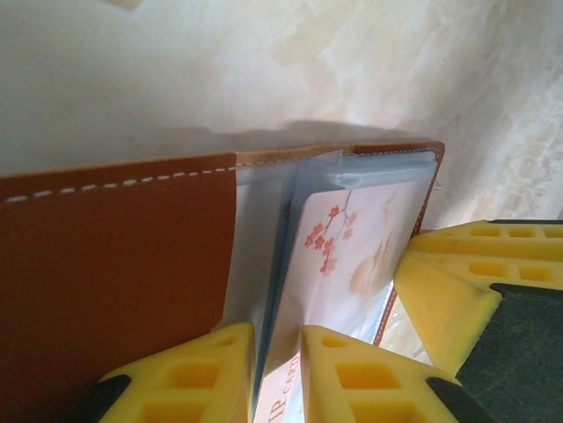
Pixel (532, 119) appears at a camera distance of 8.3 inches.
Pixel (316, 69) appears at a camera distance of 3.2 inches.
Pixel (431, 324) appears at a camera distance of 4.7 inches.
Pixel (548, 40) appears at a camera distance of 6.8 inches.
Pixel (347, 34) appears at a camera distance of 3.3 inches.
Pixel (519, 355) appears at a camera distance of 3.8 inches.
The image puts pixel (263, 122) at a depth of 3.0 inches.
Going straight from pixel (532, 119) to pixel (263, 122) covers 8.4 inches.
